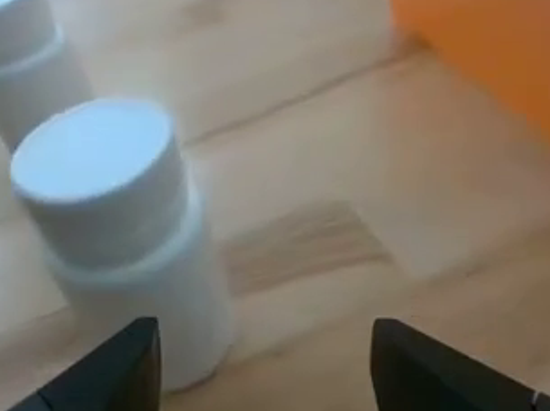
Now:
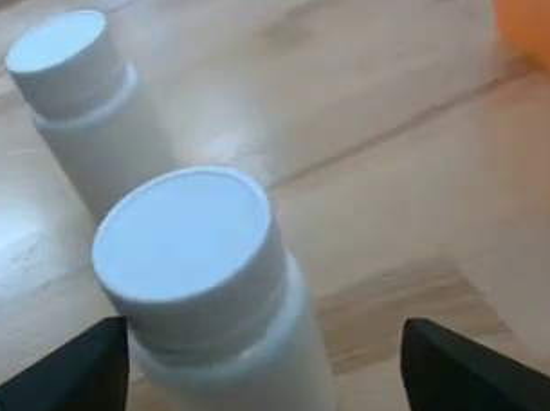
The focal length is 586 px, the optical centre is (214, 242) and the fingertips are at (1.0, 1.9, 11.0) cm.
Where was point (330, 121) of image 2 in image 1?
[241, 89]
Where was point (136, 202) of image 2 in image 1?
[53, 125]
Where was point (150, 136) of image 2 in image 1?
[73, 88]
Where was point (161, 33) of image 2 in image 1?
[81, 9]
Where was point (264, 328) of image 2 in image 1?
[161, 239]
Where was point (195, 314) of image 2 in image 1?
[96, 215]
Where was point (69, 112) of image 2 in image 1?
[0, 60]
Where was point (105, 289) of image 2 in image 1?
[18, 192]
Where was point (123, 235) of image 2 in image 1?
[40, 148]
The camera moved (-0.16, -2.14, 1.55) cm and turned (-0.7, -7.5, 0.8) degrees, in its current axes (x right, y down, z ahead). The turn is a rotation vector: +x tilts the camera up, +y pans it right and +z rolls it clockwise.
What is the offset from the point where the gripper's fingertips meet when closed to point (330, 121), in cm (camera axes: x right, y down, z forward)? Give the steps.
Match in image 1: (241, 89)
Lens distortion: small
Without the rotation = (241, 89) rotated by (0.7, 7.5, -0.8) degrees = (317, 78)
Disparity in y = 78 − 121 = -43 px
Pixels from centre = 78 − 242 = -164 px
Depth = (focal length × move down − pixels from centre × move ahead) / disparity = (586 × (-2.14) − (-164) × 1.55) / (-43) = (-1254.04 − (-254.2)) / (-43) = -999.84 / (-43) = 23.3 cm
Right of the camera = (x − centre x) × depth / focal length = (330 − 214) × 23.3 / 586 = 4.6 cm
Down from the camera = (y − centre y) × depth / focal length = (121 − 242) × 23.3 / 586 = -4.8 cm
Offset = (right, down, depth) − fingertips = (4.6, -4.8, 23.3) − (1.0, 1.9, 11.0) = (3.6, -6.7, 12.3) cm
Between the fingers? no
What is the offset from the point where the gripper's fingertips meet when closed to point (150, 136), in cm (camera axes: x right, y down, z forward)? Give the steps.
Match in image 1: (73, 88)
Lens distortion: small
Without the rotation = (73, 88) rotated by (0.7, 7.5, -0.8) degrees = (150, 85)
Disparity in y = 85 − 136 = -51 px
Pixels from centre = 85 − 242 = -157 px
Depth = (focal length × move down − pixels from centre × move ahead) / disparity = (586 × (-2.14) − (-157) × 1.55) / (-51) = (-1254.04 − (-243.35)) / (-51) = -1010.69 / (-51) = 19.8 cm
Right of the camera = (x − centre x) × depth / focal length = (150 − 214) × 19.8 / 586 = -2.2 cm
Down from the camera = (y − centre y) × depth / focal length = (136 − 242) × 19.8 / 586 = -3.6 cm
Offset = (right, down, depth) − fingertips = (-2.2, -3.6, 19.8) − (1.0, 1.9, 11.0) = (-3.2, -5.5, 8.8) cm
Between the fingers? no
